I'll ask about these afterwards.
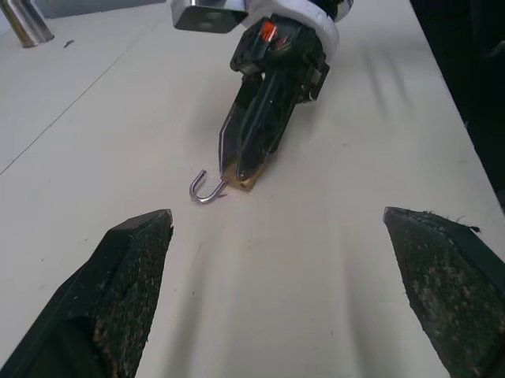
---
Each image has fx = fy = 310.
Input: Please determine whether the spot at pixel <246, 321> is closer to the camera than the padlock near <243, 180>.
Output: Yes
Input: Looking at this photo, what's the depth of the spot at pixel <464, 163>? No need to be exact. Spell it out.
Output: One hundred ninety-one millimetres
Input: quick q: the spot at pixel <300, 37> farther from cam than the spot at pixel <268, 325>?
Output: Yes
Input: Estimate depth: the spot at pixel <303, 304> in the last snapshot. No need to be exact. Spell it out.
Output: One hundred forty-eight millimetres
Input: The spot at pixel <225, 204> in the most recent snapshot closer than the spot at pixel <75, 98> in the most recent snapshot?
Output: Yes
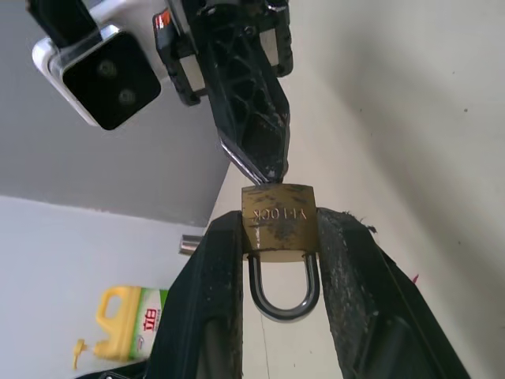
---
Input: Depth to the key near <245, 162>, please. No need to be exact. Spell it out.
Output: One hundred twelve millimetres
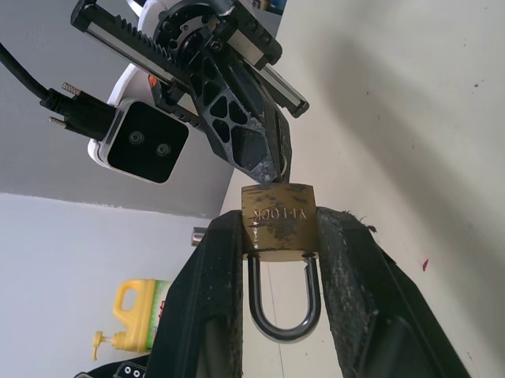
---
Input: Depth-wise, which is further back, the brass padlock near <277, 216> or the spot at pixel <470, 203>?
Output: The spot at pixel <470, 203>
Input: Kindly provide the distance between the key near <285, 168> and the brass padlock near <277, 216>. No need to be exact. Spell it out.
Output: Twenty-five millimetres
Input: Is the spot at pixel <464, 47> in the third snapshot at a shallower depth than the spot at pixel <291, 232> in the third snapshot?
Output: No
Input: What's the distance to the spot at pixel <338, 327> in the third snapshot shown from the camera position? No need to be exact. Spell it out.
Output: Seventy-four millimetres
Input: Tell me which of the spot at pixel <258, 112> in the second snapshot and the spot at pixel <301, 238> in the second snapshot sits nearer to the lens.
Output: The spot at pixel <301, 238> in the second snapshot
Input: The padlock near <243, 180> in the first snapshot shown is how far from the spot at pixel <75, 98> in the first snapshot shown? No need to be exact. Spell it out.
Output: Two hundred sixty-eight millimetres
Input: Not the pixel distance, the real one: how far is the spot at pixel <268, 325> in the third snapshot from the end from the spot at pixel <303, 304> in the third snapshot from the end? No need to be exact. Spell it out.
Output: Nineteen millimetres
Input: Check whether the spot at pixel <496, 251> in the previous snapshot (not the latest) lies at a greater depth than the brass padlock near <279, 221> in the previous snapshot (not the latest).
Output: Yes
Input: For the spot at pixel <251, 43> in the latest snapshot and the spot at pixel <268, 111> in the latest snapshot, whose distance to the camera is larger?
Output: The spot at pixel <251, 43> in the latest snapshot
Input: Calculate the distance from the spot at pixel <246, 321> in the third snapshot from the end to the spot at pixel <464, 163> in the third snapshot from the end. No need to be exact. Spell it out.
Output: One hundred sixty-three millimetres
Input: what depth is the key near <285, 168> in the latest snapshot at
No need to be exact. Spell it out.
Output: One hundred eleven millimetres
